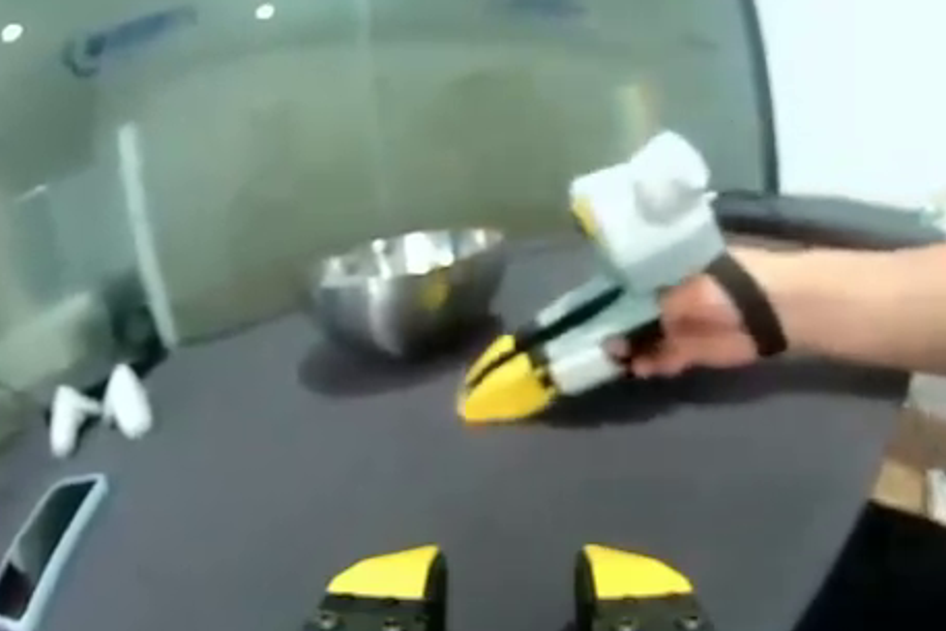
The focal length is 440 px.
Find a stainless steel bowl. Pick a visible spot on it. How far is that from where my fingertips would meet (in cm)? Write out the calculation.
Where the fingertips would meet: pixel (504, 510), depth ~ 12.4 cm
Stainless steel bowl: pixel (400, 294), depth ~ 30.8 cm
Ahead = object depth - fingertip depth = 30.8 - 12.4 = 18.4 cm
Right of the fingertips ~ -7.8 cm
Down from the fingertips ~ -8.4 cm
Straight-line distance = sqrt(ahead**2 + right**2 + down**2) = sqrt(18.4**2 + (-7.8)**2 + (-8.4)**2) = 21.7 cm
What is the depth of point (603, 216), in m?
0.224
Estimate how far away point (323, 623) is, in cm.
6.8
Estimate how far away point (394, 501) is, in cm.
21.5
